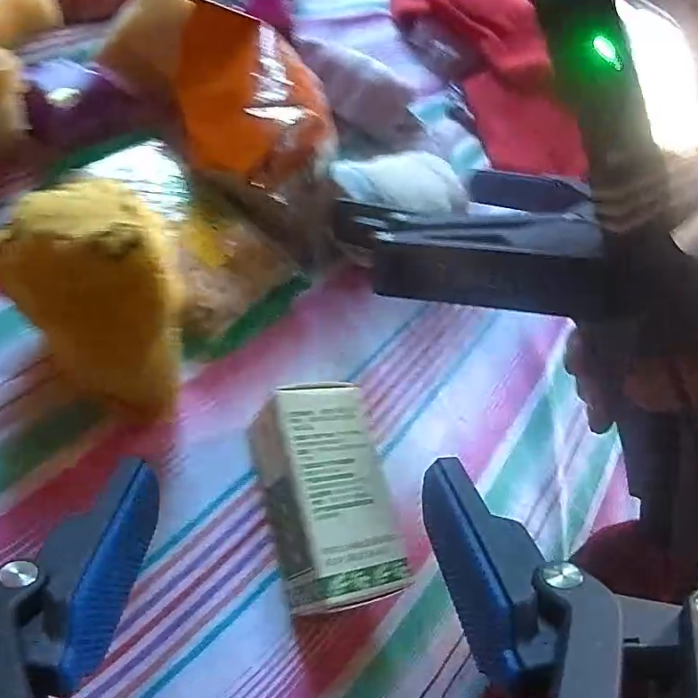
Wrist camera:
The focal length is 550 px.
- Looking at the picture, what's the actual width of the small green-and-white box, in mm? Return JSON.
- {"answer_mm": 41}
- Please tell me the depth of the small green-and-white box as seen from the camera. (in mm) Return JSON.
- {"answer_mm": 160}
